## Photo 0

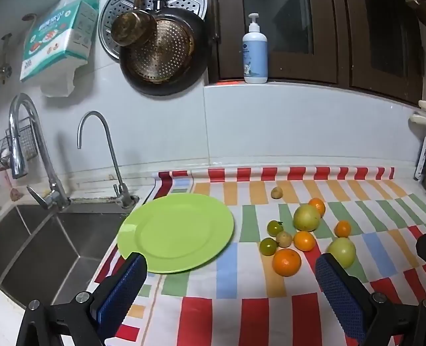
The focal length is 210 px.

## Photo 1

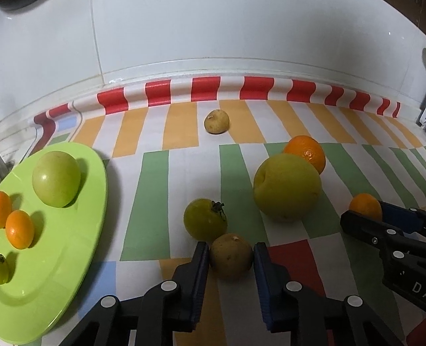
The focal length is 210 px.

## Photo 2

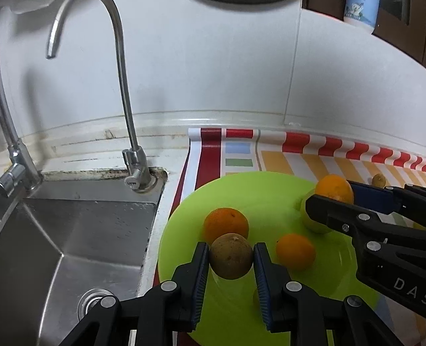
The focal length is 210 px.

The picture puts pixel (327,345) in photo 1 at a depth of 4 cm.
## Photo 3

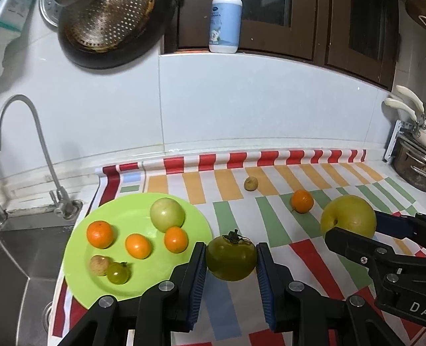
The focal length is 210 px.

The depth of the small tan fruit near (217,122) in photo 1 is 21 cm.
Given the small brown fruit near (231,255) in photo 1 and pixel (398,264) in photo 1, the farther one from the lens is the small brown fruit near (231,255) in photo 1.
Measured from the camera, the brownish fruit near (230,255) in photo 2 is 10 cm away.
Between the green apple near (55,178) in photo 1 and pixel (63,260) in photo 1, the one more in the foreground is pixel (63,260) in photo 1.
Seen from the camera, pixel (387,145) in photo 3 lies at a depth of 54 cm.
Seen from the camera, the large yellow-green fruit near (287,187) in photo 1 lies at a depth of 12 cm.
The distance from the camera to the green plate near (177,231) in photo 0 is 37 cm.
